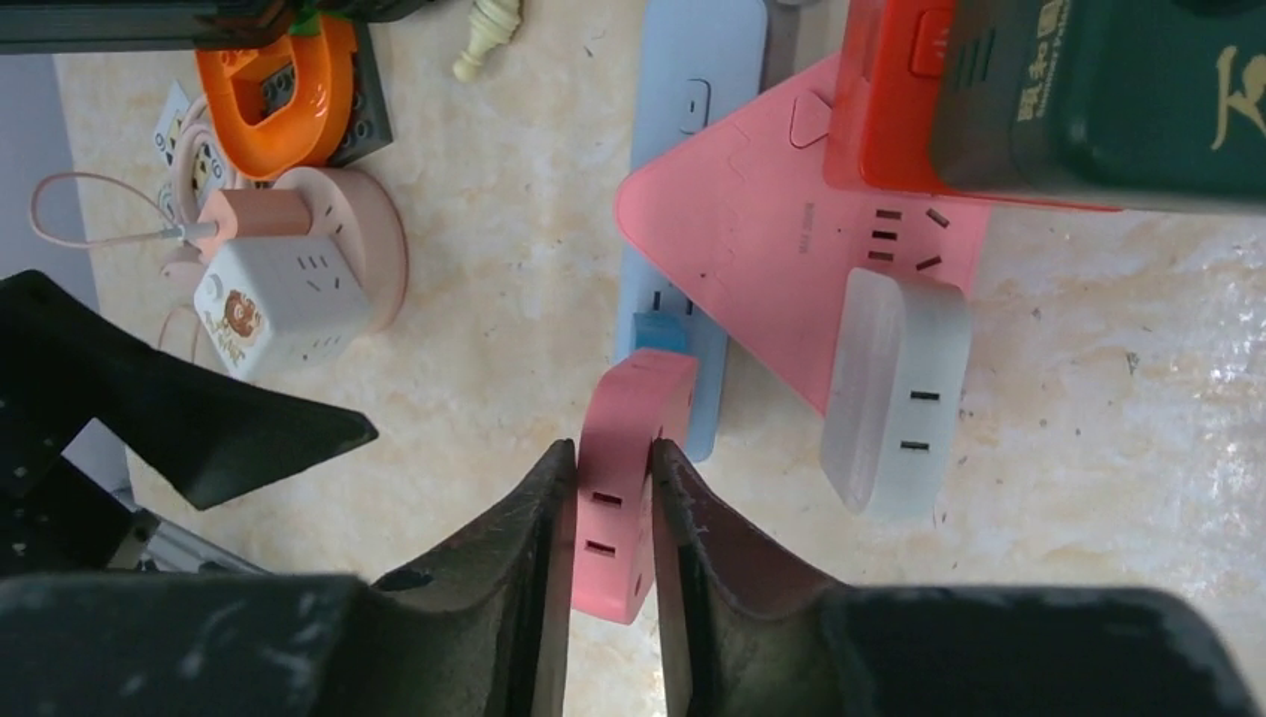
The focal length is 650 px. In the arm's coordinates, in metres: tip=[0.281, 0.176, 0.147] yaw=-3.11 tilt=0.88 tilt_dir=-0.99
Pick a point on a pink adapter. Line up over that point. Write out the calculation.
Pink adapter: at (644, 395)
Where the gripper would land: (616, 451)
Offset right in the image: about 0.004 m
Offset up in the image: about 0.013 m
Image right, in the arm's axes = (cos(yaw), sin(yaw)) = (cos(-3.11), sin(-3.11)) = (-1.000, -0.032)
Image up, in the arm's axes = (-sin(yaw), cos(yaw)) = (0.032, -1.000)
Move = offset right * image right + offset up * image up = 0.004 * (-1.000, -0.032) + 0.013 * (0.032, -1.000) = (-0.004, -0.013) m
Goal = tip + move = (0.281, 0.176) + (-0.004, -0.013) = (0.277, 0.163) m
Distance to move = sqrt((-0.004)^2 + (-0.013)^2) = 0.014 m
Lined up before moving (within 0.02 m)? 0.014 < 0.02, so yes
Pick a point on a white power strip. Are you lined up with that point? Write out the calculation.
White power strip: at (903, 350)
Where the gripper would land: (616, 451)
Offset right in the image: about 0.054 m
Offset up in the image: about 0.022 m
Image right, in the arm's axes = (cos(yaw), sin(yaw)) = (cos(-3.11), sin(-3.11)) = (-1.000, -0.032)
Image up, in the arm's axes = (-sin(yaw), cos(yaw)) = (0.032, -1.000)
Move = offset right * image right + offset up * image up = 0.054 * (-1.000, -0.032) + 0.022 * (0.032, -1.000) = (-0.053, -0.024) m
Goal = tip + move = (0.281, 0.176) + (-0.053, -0.024) = (0.228, 0.152) m
Distance to move = sqrt((-0.053)^2 + (-0.024)^2) = 0.058 m
Lined up (within 0.02 m)? 0.058 >= 0.02, so no
